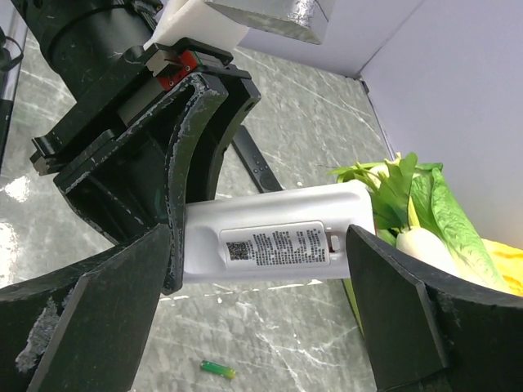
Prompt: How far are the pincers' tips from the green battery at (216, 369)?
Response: 30.6 cm.

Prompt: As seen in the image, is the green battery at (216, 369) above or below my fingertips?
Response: Below.

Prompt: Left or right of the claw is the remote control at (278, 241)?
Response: Right.

